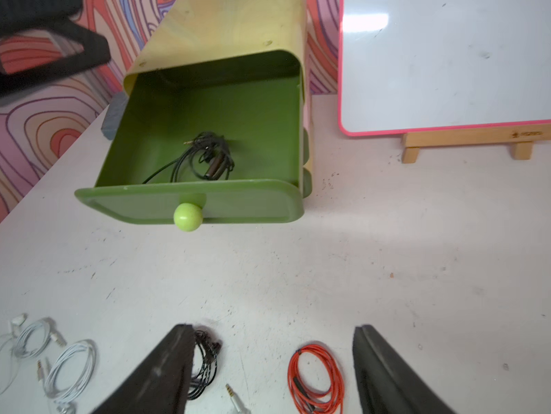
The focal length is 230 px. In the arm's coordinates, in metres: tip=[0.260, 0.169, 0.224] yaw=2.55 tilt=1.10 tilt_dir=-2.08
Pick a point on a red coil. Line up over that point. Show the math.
Red coil: at (315, 376)
Where the gripper would land: (309, 371)
Offset right in the image: about 0.007 m
Offset up in the image: about -0.005 m
Image right, in the arm's axes = (cos(yaw), sin(yaw)) = (cos(2.55), sin(2.55)) = (-0.830, 0.558)
Image up, in the arm's axes = (-sin(yaw), cos(yaw)) = (-0.558, -0.830)
Move = offset right * image right + offset up * image up = 0.007 * (-0.830, 0.558) + (-0.005) * (-0.558, -0.830) = (-0.003, 0.008) m
Goal = tip + move = (0.260, 0.169) + (-0.003, 0.008) = (0.257, 0.177) m
Distance to move = sqrt((-0.003)^2 + 0.008^2) = 0.009 m
Lined up already (within 0.02 m)? 0.009 < 0.02, so yes
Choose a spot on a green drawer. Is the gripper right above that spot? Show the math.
Green drawer: at (244, 209)
Where the gripper would land: (309, 371)
Offset right in the image: about -0.039 m
Offset up in the image: about 0.101 m
Image right, in the arm's axes = (cos(yaw), sin(yaw)) = (cos(2.55), sin(2.55)) = (-0.830, 0.558)
Image up, in the arm's axes = (-sin(yaw), cos(yaw)) = (-0.558, -0.830)
Move = offset right * image right + offset up * image up = -0.039 * (-0.830, 0.558) + 0.101 * (-0.558, -0.830) = (-0.024, -0.106) m
Goal = tip + move = (0.260, 0.169) + (-0.024, -0.106) = (0.236, 0.063) m
Distance to move = sqrt((-0.024)^2 + (-0.106)^2) = 0.109 m
Lined up (within 0.02 m)? 0.109 >= 0.02, so no
